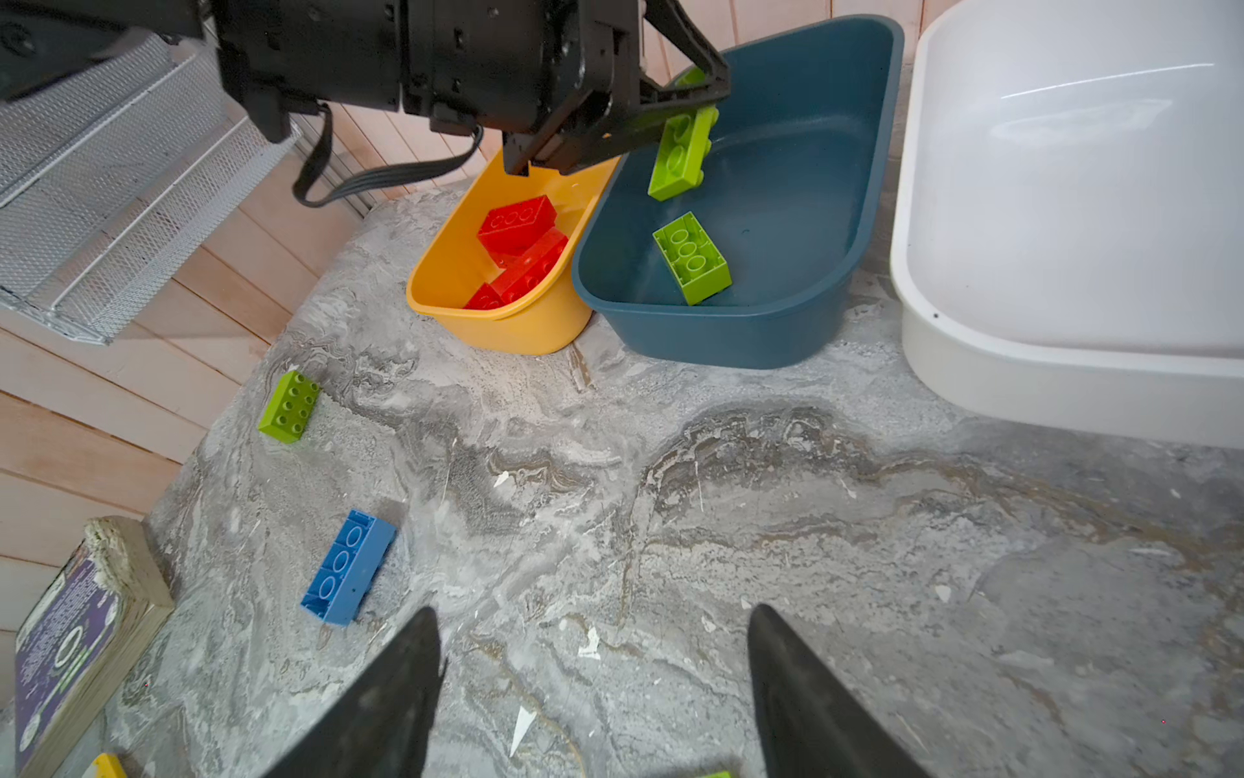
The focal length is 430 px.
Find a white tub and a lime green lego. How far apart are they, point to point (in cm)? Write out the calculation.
White tub: pixel (1069, 247), depth ≈ 22.3 cm
Lime green lego: pixel (693, 257), depth ≈ 30.0 cm
Gap across the image ≈ 17.7 cm
Depth gap = 30.0 - 22.3 = 7.7 cm
Distance = sqrt(gap across the image^2 + depth gap^2) = sqrt(17.7^2 + 7.7^2) = 19.3 cm
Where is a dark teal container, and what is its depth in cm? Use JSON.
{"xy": [784, 203], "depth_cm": 32.3}
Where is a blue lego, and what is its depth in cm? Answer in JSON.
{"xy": [347, 571], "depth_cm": 29.4}
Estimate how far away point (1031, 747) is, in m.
0.148
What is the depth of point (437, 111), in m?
0.176
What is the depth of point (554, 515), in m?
0.277
